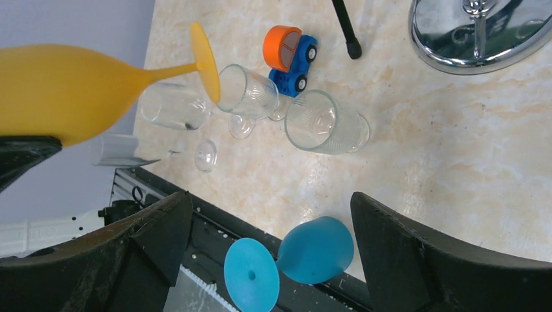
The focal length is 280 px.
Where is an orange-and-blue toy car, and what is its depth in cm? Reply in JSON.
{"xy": [288, 45], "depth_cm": 40.4}
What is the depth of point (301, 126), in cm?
31.8
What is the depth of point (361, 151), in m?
0.39
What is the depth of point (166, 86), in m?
0.40
